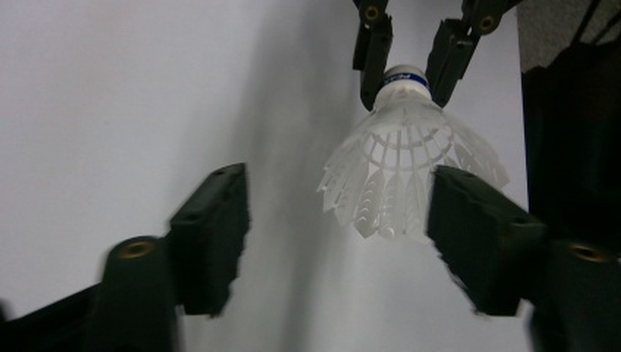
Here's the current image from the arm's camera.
pixel (x=238, y=301) observed depth (cm): 20.8
pixel (x=28, y=77) depth (from camera) (cm): 26.4
pixel (x=160, y=34) camera depth (cm): 27.4
real distance the skirt at (x=406, y=157) to pixel (x=28, y=77) (cm): 31.3
depth reading for pixel (x=90, y=264) (cm): 21.6
